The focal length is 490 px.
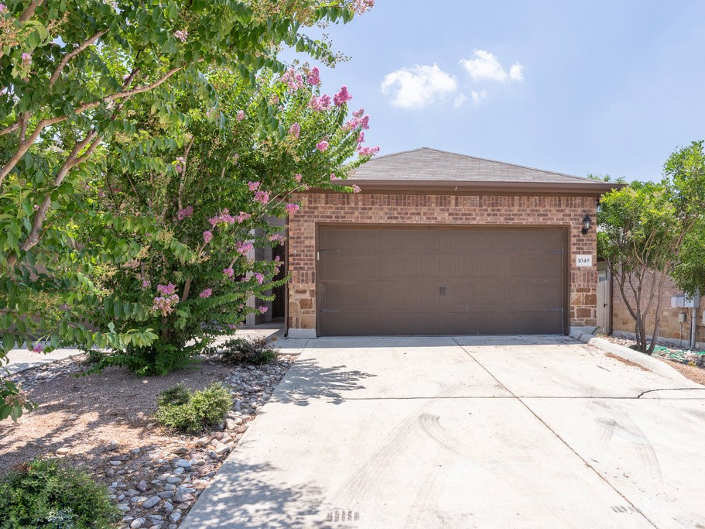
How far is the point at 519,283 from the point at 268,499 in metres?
8.06

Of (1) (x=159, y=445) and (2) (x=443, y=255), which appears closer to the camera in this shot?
(1) (x=159, y=445)

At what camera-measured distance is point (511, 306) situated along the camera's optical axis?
9.95m

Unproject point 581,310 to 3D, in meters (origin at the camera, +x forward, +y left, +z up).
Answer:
(9.89, -4.63, -0.92)

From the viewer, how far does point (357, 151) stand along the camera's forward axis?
7399mm

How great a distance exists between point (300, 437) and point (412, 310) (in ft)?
19.6

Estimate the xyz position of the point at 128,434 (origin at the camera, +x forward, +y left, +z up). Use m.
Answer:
(4.09, 1.89, -1.43)

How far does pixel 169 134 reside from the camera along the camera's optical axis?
4.62m

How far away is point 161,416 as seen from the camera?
424cm

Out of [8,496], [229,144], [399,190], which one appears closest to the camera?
[8,496]

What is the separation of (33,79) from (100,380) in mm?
4562

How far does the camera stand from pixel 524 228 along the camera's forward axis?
394 inches

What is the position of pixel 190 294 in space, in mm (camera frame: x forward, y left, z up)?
(6088, 2027, -378)

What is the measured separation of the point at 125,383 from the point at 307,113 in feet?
13.7

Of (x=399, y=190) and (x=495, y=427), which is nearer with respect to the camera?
(x=495, y=427)

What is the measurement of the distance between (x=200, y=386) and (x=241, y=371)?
1.06 metres

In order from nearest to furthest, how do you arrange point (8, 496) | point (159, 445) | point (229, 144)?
point (8, 496)
point (159, 445)
point (229, 144)

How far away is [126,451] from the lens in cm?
371

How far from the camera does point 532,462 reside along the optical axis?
3.60 metres

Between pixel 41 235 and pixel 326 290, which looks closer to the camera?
pixel 41 235

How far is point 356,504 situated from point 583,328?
8.24m

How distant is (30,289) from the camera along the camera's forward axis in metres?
2.18

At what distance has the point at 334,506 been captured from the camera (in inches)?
115
